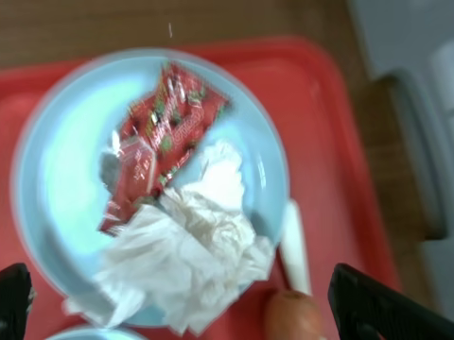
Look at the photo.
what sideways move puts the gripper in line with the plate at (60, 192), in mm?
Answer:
83mm left, more or less.
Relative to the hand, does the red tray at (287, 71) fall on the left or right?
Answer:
Right, as far as I can tell.
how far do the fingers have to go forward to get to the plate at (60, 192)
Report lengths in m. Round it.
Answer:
It's 0.11m.
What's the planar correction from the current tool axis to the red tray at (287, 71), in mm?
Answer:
The gripper should go 90mm right and 34mm up.
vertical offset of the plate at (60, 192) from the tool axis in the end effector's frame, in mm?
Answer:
Move 33mm down.
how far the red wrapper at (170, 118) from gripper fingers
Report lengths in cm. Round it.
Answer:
Close to 14cm.
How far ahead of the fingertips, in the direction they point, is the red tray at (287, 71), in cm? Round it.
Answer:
That'd be 20cm.
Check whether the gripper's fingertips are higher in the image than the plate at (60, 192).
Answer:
No.
